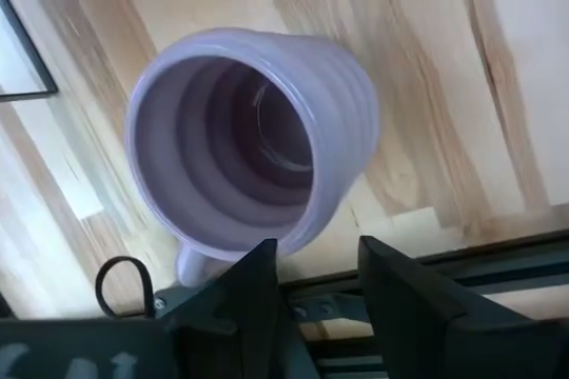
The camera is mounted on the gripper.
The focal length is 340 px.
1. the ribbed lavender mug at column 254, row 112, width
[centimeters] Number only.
8.0
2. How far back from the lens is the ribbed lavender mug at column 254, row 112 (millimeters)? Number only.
205
